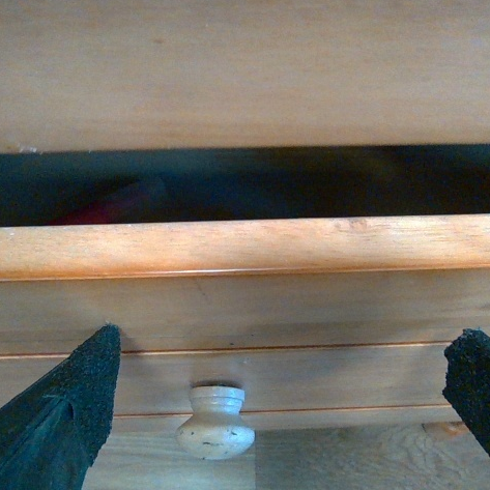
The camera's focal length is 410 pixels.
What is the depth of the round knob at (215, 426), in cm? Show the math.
True size ≈ 2.5 cm
Edges: (215, 382), (215, 459)
Size in the image = 459 − 382 = 77 px
Distance from the camera = focal length × true size / size in the image = 410 × 2.5 / 77 = 13.3 cm
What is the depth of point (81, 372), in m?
0.078
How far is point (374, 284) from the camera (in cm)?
8.3
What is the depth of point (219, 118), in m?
0.078
